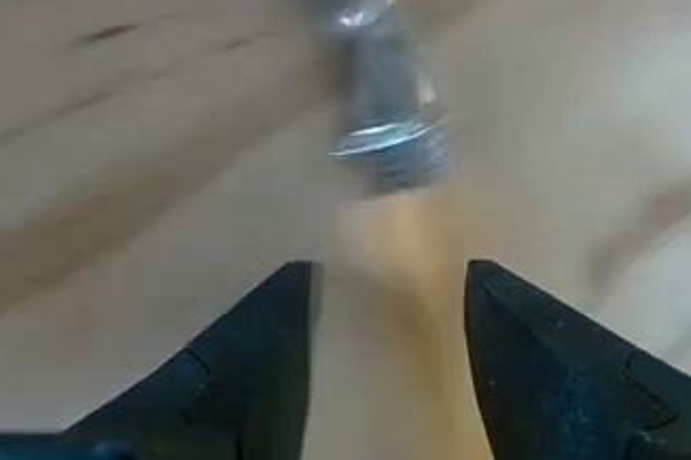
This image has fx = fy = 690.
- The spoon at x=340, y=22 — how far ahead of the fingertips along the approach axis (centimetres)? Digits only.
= 0.5
